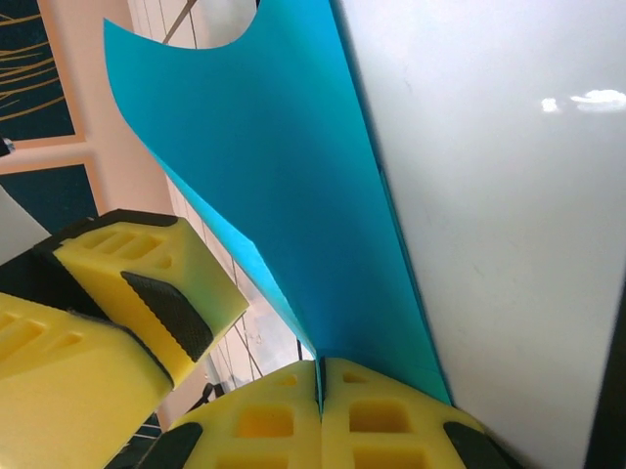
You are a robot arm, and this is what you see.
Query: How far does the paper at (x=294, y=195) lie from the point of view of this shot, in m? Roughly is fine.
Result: Depth: 0.08 m.
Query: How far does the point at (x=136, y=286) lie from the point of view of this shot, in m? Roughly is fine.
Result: Depth: 0.09 m.
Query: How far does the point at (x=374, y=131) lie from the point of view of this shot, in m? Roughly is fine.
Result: Depth: 0.07 m.
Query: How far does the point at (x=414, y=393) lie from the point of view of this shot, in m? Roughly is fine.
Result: Depth: 0.07 m.
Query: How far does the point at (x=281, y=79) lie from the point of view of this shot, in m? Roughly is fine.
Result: Depth: 0.08 m.
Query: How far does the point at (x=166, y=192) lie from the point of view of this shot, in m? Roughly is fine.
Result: Depth: 0.63 m.
